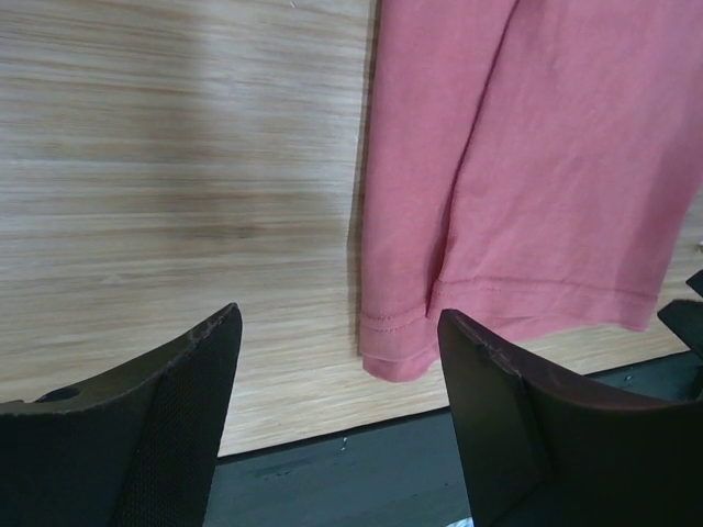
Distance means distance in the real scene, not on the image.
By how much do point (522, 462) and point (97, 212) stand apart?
0.463ft

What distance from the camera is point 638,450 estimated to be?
52 mm

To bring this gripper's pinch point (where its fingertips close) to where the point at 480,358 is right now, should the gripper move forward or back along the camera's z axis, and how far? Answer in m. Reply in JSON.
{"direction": "back", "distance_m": 0.042}

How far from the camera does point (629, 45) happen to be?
0.194 metres

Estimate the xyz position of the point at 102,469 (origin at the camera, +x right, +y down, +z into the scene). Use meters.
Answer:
(-0.038, 0.031, 0.065)

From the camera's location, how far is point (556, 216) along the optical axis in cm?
22.2

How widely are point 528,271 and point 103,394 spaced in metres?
0.205

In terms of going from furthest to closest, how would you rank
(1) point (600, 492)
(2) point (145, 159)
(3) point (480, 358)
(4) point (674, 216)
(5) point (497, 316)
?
1. (4) point (674, 216)
2. (5) point (497, 316)
3. (2) point (145, 159)
4. (3) point (480, 358)
5. (1) point (600, 492)

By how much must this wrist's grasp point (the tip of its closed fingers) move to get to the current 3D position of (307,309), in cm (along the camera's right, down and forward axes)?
(-1.6, 0.0, 3.7)

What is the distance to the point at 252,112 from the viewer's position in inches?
5.72

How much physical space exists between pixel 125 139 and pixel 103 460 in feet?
0.340

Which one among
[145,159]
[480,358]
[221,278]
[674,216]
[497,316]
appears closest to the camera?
[480,358]

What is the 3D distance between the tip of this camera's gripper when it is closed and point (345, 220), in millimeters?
46

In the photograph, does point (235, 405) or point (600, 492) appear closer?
point (600, 492)

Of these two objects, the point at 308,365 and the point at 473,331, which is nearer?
the point at 473,331

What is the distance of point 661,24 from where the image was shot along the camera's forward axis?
19.7 centimetres

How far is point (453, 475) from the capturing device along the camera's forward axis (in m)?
0.279

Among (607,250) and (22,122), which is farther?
(607,250)

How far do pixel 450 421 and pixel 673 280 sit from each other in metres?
0.185

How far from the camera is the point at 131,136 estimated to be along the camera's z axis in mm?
135

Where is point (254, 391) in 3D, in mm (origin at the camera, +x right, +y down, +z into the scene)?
(-44, 56, 194)

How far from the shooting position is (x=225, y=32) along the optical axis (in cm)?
13.3

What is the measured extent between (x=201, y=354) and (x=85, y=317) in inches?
2.80

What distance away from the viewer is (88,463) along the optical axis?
0.061 m

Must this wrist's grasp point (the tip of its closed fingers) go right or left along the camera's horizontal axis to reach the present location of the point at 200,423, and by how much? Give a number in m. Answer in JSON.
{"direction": "left", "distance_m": 0.035}

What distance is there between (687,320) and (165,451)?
239 mm

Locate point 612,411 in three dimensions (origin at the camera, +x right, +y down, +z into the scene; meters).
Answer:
(0.036, 0.020, 0.059)
